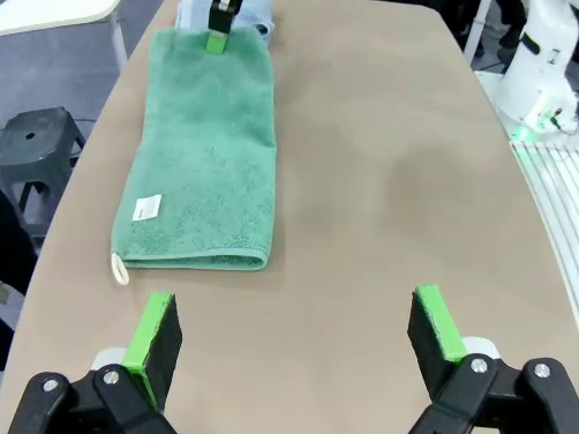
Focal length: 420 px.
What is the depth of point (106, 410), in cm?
8.3
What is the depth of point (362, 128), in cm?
56.1
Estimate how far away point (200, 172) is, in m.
0.473
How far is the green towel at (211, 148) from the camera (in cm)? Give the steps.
True size ≈ 17.1 cm
Endpoints: (138, 146), (274, 150)
Size in the image = √((274 − 138)² + (150 − 146)²) = 136 px
Distance = focal length × true size / size in the image = 420 × 17.1 / 136 = 52.8 cm
